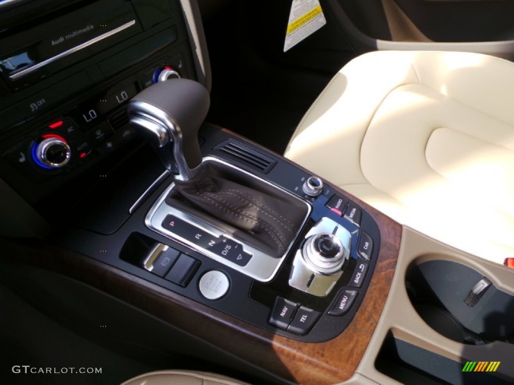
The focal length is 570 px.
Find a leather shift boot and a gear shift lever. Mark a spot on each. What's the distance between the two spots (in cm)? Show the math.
Leather shift boot: pixel (245, 208), depth ≈ 55.7 cm
Gear shift lever: pixel (195, 182), depth ≈ 54.6 cm
Offset in the image plane ≈ 5.5 cm
Depth offset = 55.7 - 54.6 = 1.1 cm
Distance = √(offset in the image plane² + depth offset²) = √(5.5² + 1.1²) = 5.6 cm
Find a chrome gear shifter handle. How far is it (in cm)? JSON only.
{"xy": [172, 123], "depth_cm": 46.8}
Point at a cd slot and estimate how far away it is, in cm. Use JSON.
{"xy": [69, 51], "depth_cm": 49.7}
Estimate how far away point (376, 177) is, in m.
0.699
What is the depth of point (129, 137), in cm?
58.7
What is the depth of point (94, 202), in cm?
57.0
